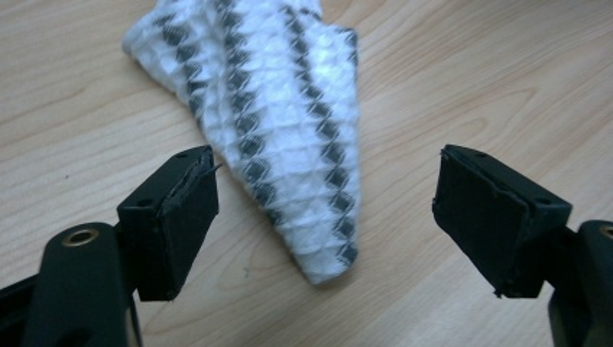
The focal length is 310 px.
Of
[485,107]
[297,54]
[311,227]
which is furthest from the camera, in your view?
[485,107]

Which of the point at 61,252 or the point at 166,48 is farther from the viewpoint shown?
the point at 166,48

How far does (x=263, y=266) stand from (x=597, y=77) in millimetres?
253

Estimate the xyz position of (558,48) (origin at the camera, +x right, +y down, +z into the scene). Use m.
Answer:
(0.180, -0.090, 0.223)

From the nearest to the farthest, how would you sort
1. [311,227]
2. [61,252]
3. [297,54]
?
[61,252] → [311,227] → [297,54]

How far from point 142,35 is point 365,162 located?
0.439ft

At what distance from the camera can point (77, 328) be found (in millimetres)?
47

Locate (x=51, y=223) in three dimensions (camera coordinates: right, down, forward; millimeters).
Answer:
(-110, 21, 134)

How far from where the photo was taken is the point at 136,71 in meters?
0.18

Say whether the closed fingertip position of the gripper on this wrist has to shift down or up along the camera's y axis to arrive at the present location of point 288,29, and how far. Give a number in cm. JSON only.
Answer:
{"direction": "up", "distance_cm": 6.5}

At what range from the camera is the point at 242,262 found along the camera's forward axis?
0.442 feet

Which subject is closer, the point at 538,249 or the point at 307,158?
the point at 538,249

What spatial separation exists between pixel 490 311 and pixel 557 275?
0.08 meters

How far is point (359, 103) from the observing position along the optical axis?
182 mm

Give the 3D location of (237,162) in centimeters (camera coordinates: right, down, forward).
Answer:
(-2.9, -0.5, 13.4)

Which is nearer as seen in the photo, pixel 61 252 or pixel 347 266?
pixel 61 252

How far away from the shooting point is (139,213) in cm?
6.6

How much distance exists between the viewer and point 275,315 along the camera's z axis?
12.6 centimetres

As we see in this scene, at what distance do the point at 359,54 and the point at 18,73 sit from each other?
0.19 m

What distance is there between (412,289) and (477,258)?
0.06 metres

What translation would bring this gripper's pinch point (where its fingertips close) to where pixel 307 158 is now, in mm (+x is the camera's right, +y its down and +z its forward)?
(-4, -2, 22)

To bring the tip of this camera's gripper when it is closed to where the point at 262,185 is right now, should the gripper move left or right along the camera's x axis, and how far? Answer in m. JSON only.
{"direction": "left", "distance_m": 0.023}

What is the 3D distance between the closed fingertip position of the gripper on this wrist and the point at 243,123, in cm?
4.4

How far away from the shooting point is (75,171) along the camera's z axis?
14.6 cm

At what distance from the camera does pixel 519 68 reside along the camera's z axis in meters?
0.21

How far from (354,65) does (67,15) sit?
7.08 inches

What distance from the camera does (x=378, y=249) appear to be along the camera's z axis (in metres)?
0.14
